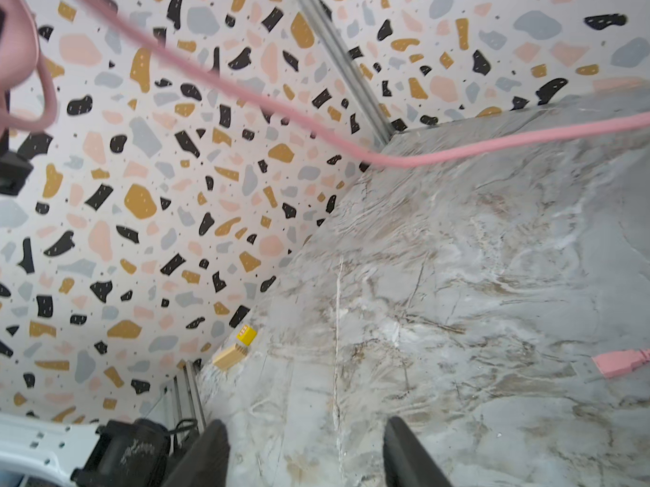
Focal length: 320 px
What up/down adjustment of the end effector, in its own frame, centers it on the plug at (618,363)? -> 9.1 centimetres down
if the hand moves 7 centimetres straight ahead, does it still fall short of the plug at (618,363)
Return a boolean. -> true
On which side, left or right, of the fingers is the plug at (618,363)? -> right
